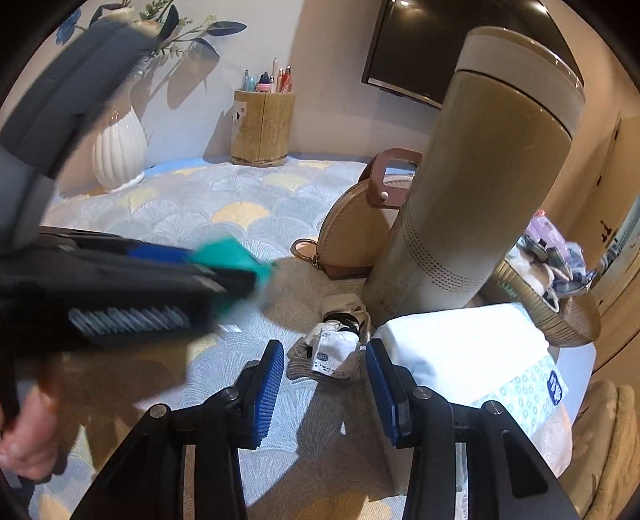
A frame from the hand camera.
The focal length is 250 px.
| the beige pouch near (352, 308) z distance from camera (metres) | 0.15 |
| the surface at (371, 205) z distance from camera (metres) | 0.16 |
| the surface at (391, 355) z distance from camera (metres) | 0.11 |
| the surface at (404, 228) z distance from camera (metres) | 0.13 |
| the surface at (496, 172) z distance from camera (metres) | 0.07 |
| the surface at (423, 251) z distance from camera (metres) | 0.12 |
